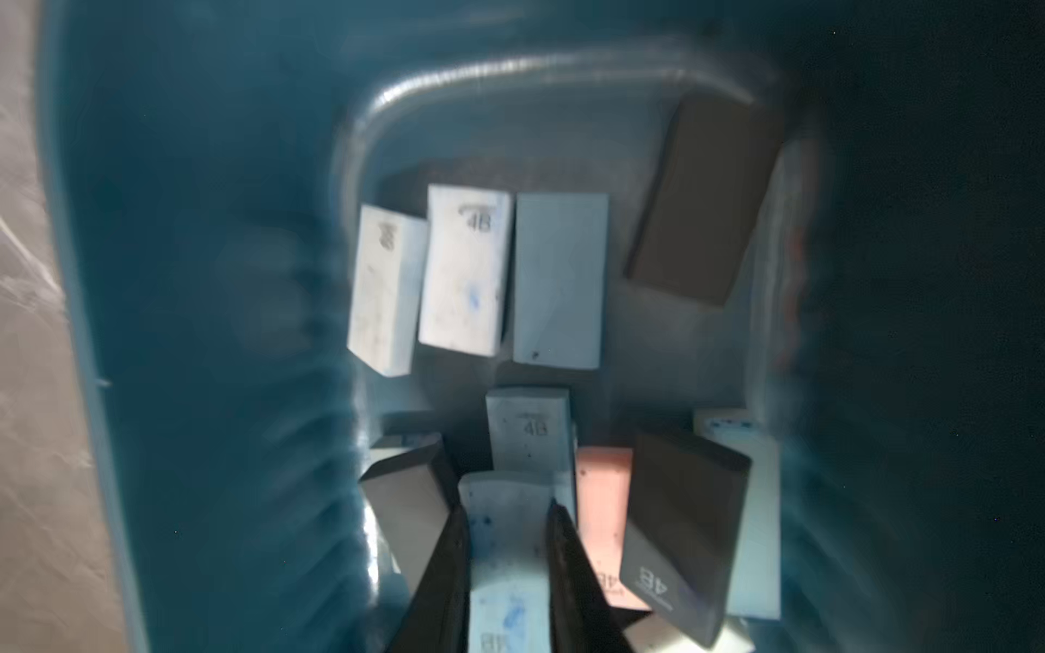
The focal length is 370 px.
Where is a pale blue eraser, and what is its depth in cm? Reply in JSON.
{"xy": [560, 221], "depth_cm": 9.6}
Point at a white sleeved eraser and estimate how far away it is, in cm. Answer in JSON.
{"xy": [393, 234], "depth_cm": 10.2}
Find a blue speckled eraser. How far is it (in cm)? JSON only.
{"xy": [506, 499], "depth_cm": 8.8}
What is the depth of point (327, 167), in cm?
11.2
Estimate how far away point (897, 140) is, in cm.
6.8
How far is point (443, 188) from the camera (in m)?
0.102
